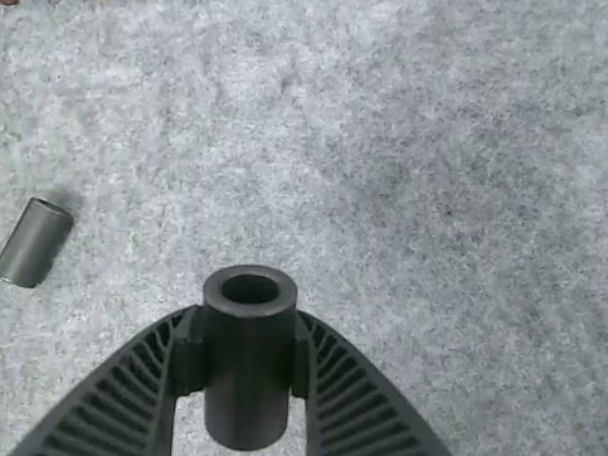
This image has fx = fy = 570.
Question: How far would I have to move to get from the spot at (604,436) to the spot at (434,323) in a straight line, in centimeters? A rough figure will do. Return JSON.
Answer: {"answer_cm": 6}

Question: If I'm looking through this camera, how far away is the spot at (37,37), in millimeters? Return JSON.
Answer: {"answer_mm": 254}

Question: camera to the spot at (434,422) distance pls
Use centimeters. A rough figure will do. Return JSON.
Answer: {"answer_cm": 20}

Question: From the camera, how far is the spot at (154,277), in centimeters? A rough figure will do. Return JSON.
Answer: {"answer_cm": 23}

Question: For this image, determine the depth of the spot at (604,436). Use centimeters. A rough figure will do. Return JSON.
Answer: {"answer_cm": 19}

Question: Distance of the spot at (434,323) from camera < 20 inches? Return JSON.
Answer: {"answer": true}

